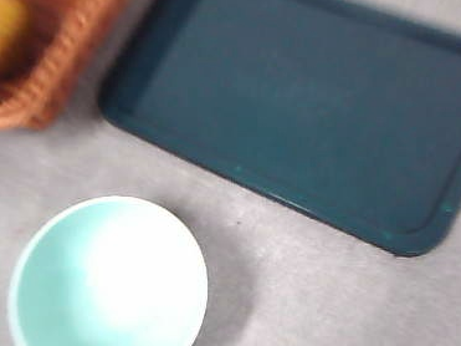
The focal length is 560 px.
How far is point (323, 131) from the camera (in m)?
0.388
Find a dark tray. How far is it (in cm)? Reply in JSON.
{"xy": [358, 115], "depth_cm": 38.7}
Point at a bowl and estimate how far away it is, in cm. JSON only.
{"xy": [109, 284], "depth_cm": 38.4}
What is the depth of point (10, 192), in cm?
42.1
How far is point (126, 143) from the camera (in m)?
0.417
